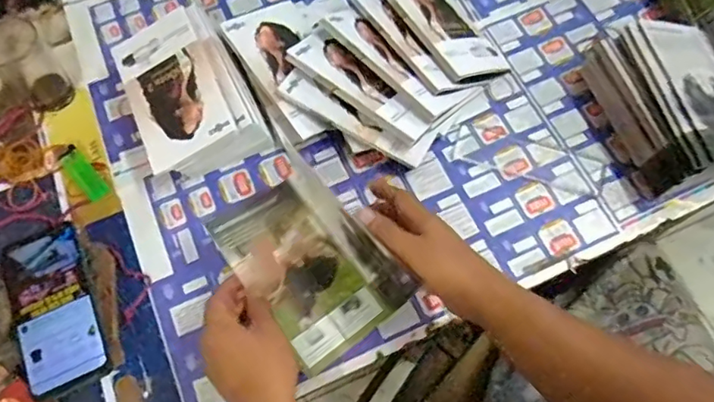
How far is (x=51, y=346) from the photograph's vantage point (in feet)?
1.624

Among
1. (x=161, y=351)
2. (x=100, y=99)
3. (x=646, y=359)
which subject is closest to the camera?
(x=646, y=359)

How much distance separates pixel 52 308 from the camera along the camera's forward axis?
0.507m

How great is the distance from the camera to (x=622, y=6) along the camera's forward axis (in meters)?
0.713

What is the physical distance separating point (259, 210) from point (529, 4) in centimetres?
44.1

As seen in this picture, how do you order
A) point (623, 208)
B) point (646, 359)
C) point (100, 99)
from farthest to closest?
point (100, 99) → point (623, 208) → point (646, 359)

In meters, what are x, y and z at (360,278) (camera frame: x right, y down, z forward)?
(0.003, 0.077, 0.543)

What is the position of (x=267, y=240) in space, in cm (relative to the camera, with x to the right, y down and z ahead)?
(-9.0, 3.9, 54.6)

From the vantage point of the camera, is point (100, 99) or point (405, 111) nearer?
point (405, 111)

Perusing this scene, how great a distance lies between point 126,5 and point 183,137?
0.267m

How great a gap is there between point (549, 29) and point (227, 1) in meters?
0.423

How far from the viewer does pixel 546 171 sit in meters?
0.612

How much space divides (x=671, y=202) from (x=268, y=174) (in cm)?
44.7

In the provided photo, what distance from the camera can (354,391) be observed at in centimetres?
121.9

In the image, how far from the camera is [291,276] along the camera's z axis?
53.5 cm

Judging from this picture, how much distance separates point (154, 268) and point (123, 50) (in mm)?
258

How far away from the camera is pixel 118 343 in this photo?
0.543 m

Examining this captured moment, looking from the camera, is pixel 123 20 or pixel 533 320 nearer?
pixel 533 320

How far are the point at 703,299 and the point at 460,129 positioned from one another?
40.67 inches

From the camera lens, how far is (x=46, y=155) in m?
0.632

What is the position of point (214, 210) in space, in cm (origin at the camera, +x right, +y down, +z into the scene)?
(-15.8, 1.1, 60.7)

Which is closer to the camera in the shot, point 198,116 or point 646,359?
point 646,359

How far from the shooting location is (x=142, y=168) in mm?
630
